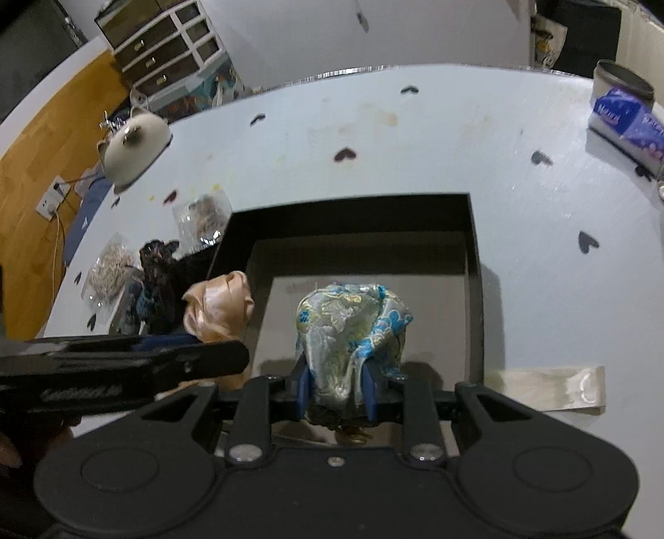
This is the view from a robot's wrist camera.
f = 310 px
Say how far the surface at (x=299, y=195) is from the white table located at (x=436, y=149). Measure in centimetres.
16.6 centimetres.

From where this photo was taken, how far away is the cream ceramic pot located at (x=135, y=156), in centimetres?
49.1 centimetres.

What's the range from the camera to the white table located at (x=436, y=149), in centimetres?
31.6 centimetres.

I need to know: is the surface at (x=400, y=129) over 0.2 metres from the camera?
Yes.

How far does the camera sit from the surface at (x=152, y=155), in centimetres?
52.1 centimetres.

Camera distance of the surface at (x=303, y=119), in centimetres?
42.0 centimetres.

